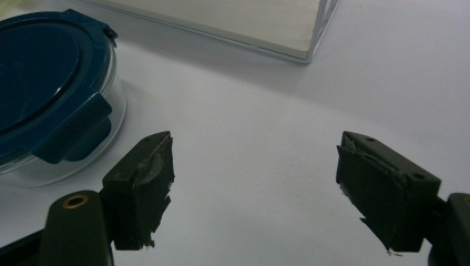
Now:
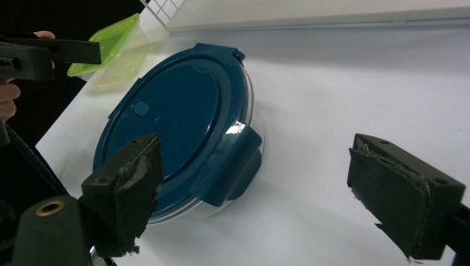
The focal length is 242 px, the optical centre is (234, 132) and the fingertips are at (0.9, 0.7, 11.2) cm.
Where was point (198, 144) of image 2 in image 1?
[43, 103]
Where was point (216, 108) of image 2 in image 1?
[72, 73]
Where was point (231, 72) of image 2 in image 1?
[96, 45]
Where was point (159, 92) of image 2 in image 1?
[7, 45]
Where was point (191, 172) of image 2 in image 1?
[27, 128]
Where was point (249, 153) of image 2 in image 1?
[97, 119]
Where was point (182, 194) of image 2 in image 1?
[12, 148]
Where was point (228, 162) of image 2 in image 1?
[71, 122]
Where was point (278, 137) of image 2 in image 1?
[140, 117]
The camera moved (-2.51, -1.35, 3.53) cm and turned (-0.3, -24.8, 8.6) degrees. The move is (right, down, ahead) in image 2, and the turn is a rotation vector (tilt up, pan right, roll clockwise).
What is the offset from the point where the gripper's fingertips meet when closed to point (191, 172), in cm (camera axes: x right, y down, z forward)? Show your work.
In image 1: (27, 128)
Lens distortion: small
Corrected for the turn = (27, 128) rotated by (0.3, 24.8, -8.6) degrees = (167, 145)
Disparity in y = 145 - 172 = -27 px
Pixels from centre = 145 - 132 = 13 px
Depth = (focal length × move down - pixels from centre × move ahead) / disparity = (242 × (-1.35) - 13 × 3.53) / (-27) = (-326.7 - 45.89) / (-27) = -372.59 / (-27) = 13.8 cm
Right of the camera = (x - centre x) × depth / focal length = (191 - 234) × 13.8 / 242 = -2.5 cm
Down from the camera = (y - centre y) × depth / focal length = (172 - 132) × 13.8 / 242 = 2.3 cm
Offset = (right, down, depth) - fingertips = (-2.5, 2.3, 13.8) - (0.9, 0.7, 11.2) = (-3.4, 1.6, 2.6) cm
If I closed now, would that point be between the fingertips? no
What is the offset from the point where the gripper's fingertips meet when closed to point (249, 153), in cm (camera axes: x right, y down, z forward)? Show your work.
In image 1: (97, 119)
Lens distortion: small
Corrected for the turn = (97, 119) rotated by (0.3, 24.8, -8.6) degrees = (213, 130)
Disparity in x = 213 - 249 = -36 px
Pixels from centre = 213 - 234 = -21 px
Depth = (focal length × move right - pixels from centre × move ahead) / disparity = (242 × (-2.51) - (-21) × 3.53) / (-36) = (-607.42 - (-74.13)) / (-36) = -533.29 / (-36) = 14.8 cm
Right of the camera = (x - centre x) × depth / focal length = (249 - 234) × 14.8 / 242 = 0.9 cm
Down from the camera = (y - centre y) × depth / focal length = (153 - 132) × 14.8 / 242 = 1.3 cm
Offset = (right, down, depth) - fingertips = (0.9, 1.3, 14.8) - (0.9, 0.7, 11.2) = (0.0, 0.6, 3.6) cm
If I closed now, would that point be between the fingertips? no
